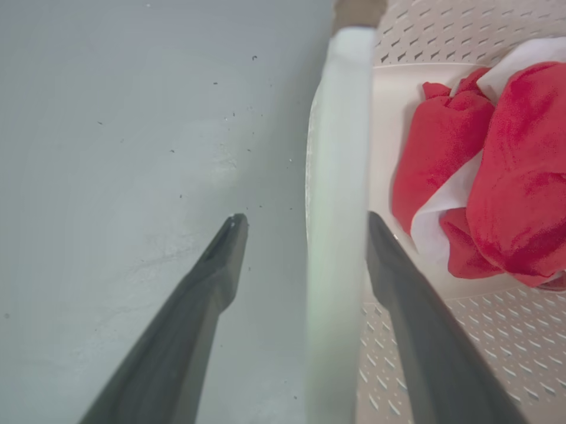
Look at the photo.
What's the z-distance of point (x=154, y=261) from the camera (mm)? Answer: 256mm.
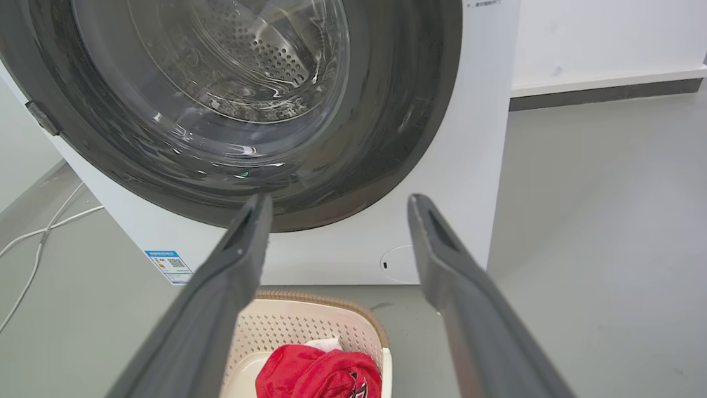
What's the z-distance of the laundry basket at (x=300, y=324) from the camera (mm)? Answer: 535mm.
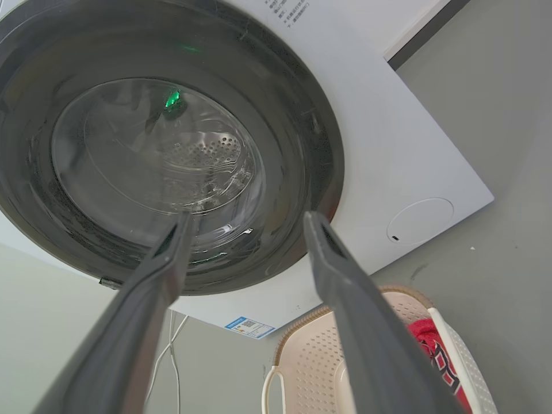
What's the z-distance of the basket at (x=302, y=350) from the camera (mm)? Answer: 555mm.
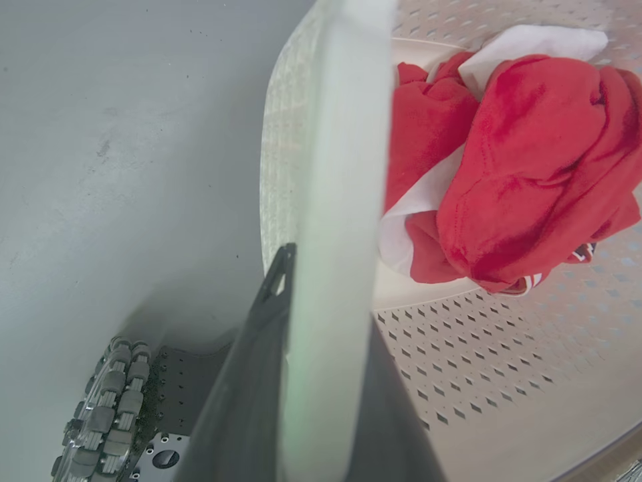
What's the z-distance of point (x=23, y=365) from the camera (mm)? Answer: 411mm.
